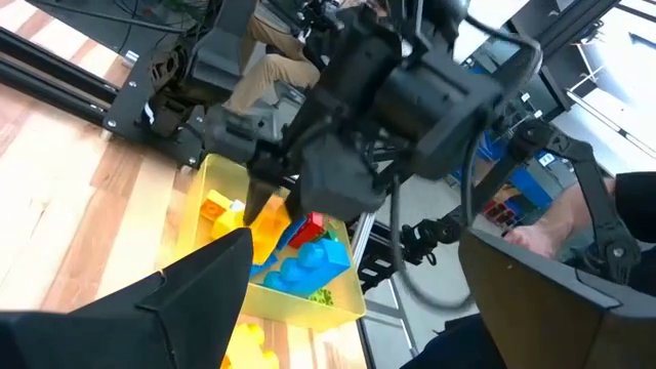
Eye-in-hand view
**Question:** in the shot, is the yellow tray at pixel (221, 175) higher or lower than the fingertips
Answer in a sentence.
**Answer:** In the shot, the yellow tray at pixel (221, 175) appears higher than the fingertips.

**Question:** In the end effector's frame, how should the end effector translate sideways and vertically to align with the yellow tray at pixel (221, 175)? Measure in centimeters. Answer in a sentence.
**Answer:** Move the gripper 16.6 centimeters to the left and 9.0 centimeters down.

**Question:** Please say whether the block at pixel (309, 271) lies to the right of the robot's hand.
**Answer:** No

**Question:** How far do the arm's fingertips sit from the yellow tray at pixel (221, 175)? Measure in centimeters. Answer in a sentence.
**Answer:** The separation between the fingertips and the yellow tray at pixel (221, 175) measures 40.2 centimeters.

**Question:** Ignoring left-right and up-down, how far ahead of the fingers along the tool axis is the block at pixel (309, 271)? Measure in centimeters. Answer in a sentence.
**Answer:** The approach depth from the fingertips to the block at pixel (309, 271) is about 22.4 centimeters.

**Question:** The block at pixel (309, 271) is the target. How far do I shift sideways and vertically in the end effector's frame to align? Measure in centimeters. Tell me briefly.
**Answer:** Shift 3.5 centimeters to the left and 16.1 centimeters down.

